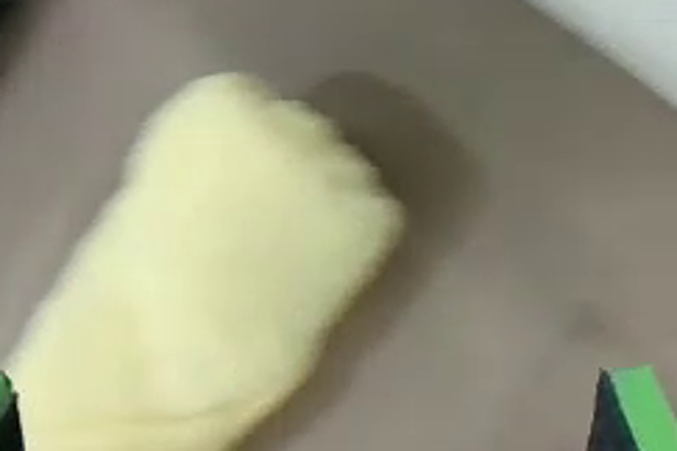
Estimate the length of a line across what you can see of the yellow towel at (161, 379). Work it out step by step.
Actual span ≈ 7.8 cm
Endpoints: (46, 303), (244, 433)
Span in the image = √((244 − 46)² + (433 − 303)²) = 237 px
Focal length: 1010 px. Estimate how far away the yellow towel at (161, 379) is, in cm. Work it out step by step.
Depth = focal length × actual span ÷ span in the image = 1010 × 7.8 ÷ 237 = 33.2 cm
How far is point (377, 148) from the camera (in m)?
0.36
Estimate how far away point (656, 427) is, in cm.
11.8
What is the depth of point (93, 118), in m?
0.42
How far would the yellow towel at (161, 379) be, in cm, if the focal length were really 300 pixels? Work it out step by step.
Depth = focal length × actual span ÷ span in the image = 300 × 7.8 ÷ 237 = 9.9 cm
